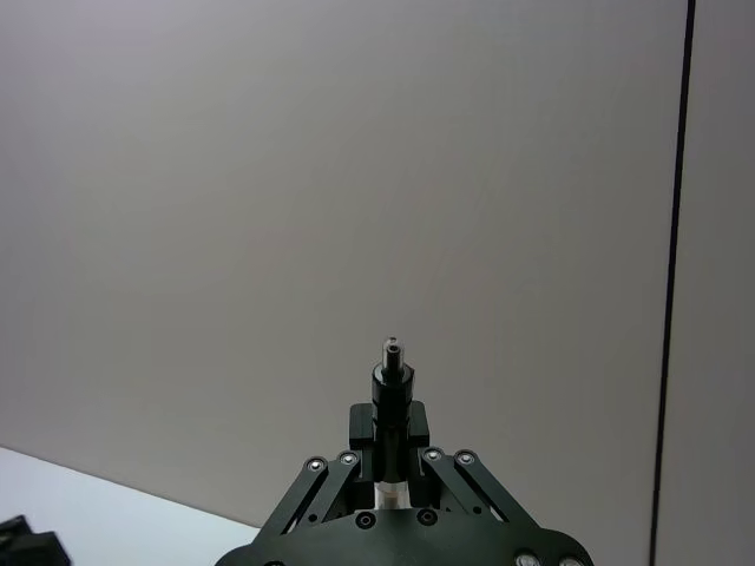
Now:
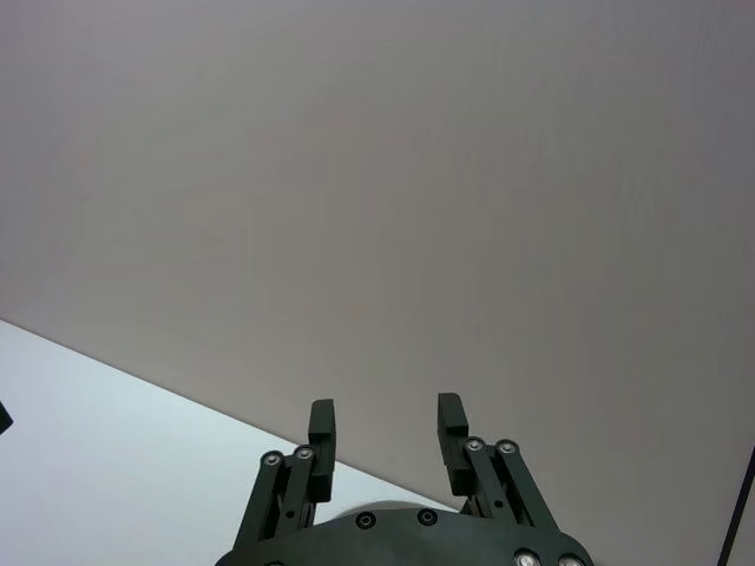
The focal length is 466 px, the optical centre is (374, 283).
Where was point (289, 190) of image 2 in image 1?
[269, 313]
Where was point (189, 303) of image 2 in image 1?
[185, 415]
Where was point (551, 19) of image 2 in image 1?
[461, 182]
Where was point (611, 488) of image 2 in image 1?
hidden
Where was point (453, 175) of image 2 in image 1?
[403, 297]
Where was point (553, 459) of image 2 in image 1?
hidden
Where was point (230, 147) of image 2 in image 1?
[215, 280]
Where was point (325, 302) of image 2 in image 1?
[308, 406]
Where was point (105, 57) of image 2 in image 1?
[101, 208]
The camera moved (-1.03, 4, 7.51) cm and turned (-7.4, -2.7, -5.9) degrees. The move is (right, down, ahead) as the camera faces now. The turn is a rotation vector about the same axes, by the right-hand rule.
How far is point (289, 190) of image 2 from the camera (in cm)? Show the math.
Match in image 1: (269, 313)
Lens distortion: small
Without the rotation = (269, 313) rotated by (7.4, 2.7, 5.9) degrees = (292, 243)
Shift in y = 243 - 190 = 53 px
Pixels from centre = 243 - 283 = -40 px
Depth = (focal length * move down - pixels from centre * move ahead) / shift = (466 * 4 - (-40) * 7.51) / 53 = (1864 - (-300.4)) / 53 = 2164.4 / 53 = 40.8 cm
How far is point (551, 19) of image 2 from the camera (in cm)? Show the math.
Match in image 1: (461, 182)
Lens distortion: small
Without the rotation = (461, 182) rotated by (7.4, 2.7, 5.9) degrees = (501, 127)
Shift in y = 127 - 19 = 108 px
Pixels from centre = 127 - 283 = -156 px
Depth = (focal length * move down - pixels from centre * move ahead) / shift = (466 * 4 - (-156) * 7.51) / 108 = (1864 - (-1171.56)) / 108 = 3035.56 / 108 = 28.1 cm
